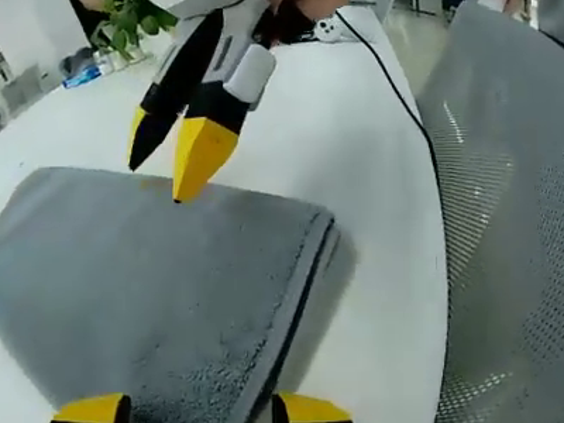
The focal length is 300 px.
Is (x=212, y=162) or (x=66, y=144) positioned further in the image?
(x=66, y=144)

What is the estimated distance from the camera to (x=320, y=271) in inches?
6.76

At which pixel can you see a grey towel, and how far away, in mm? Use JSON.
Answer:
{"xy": [152, 292], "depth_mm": 157}

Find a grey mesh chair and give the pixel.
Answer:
(539,244)

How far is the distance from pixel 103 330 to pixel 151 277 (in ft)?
0.146

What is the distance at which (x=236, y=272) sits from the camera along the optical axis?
16.2 cm

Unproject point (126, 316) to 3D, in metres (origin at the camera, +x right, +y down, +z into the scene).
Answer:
(-0.088, 0.059, 0.146)

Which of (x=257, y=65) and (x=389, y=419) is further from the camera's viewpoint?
(x=257, y=65)

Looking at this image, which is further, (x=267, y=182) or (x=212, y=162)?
(x=267, y=182)

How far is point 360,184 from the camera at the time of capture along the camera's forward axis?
0.241 m

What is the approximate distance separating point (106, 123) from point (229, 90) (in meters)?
0.366

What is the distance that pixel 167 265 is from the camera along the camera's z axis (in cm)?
17.1

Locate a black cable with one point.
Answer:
(403, 103)

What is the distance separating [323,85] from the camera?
40.8 centimetres

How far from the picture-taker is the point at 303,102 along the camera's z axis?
0.365m

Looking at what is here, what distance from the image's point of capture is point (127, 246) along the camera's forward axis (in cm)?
18.5

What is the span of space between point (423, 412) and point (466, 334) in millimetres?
53

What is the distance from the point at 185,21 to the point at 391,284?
9.36 inches

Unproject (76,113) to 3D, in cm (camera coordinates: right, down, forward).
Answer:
(-41.2, -23.0, 50.3)

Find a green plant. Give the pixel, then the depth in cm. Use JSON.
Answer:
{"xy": [130, 17], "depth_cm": 57.5}

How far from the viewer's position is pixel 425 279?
0.567 ft
